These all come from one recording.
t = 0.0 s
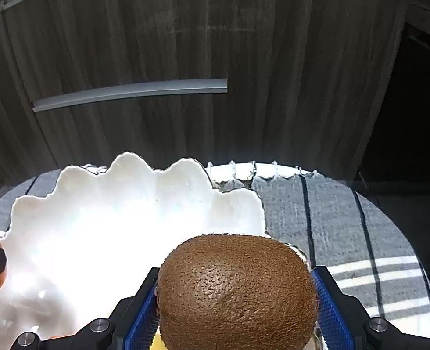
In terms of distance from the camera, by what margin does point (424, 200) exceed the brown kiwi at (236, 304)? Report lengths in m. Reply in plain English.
Point (424, 200) sits deeper in the scene than the brown kiwi at (236, 304), by 0.354m.
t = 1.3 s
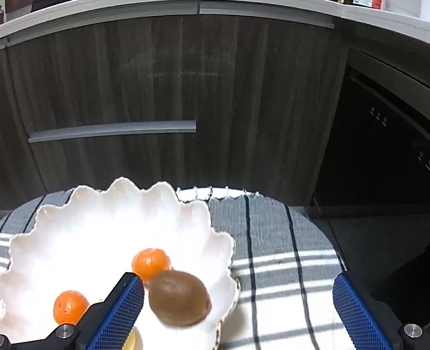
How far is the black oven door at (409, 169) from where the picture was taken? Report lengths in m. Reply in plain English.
The range from the camera to the black oven door at (409, 169) is 0.407m.
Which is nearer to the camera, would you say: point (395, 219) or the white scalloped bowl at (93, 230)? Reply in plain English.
Comparing point (395, 219) with the white scalloped bowl at (93, 230), the nearer to the camera is the white scalloped bowl at (93, 230).
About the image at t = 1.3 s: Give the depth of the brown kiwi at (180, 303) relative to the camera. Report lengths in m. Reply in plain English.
The estimated depth of the brown kiwi at (180, 303) from the camera is 0.235m.
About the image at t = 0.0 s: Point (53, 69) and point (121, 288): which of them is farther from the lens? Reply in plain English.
Of the two, point (53, 69) and point (121, 288), the farther is point (53, 69).
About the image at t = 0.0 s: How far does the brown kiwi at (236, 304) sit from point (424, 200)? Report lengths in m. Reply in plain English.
Between point (424, 200) and the brown kiwi at (236, 304), the distance is 0.549m.
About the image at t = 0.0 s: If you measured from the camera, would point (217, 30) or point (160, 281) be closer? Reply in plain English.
Comparing how far point (217, 30) and point (160, 281) are from the camera, the nearer is point (160, 281).
